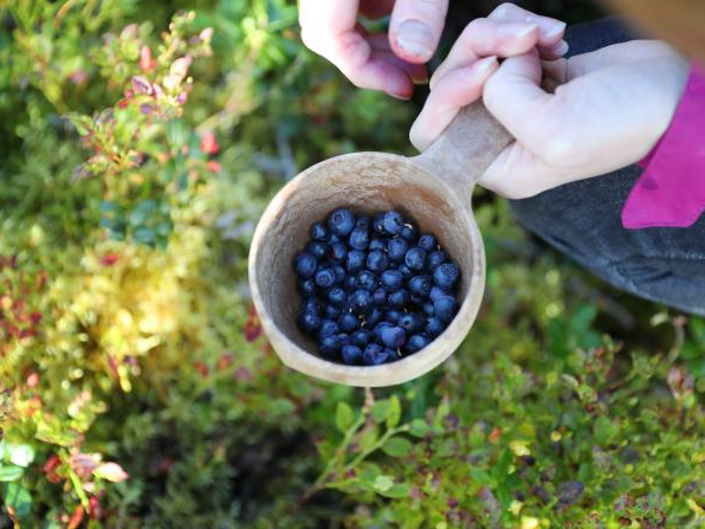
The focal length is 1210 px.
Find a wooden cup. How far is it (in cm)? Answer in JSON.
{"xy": [379, 192], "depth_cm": 46.4}
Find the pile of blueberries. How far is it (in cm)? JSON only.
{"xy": [374, 288], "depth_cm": 45.5}
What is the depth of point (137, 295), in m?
0.56
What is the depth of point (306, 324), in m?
0.45
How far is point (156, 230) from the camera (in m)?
0.50
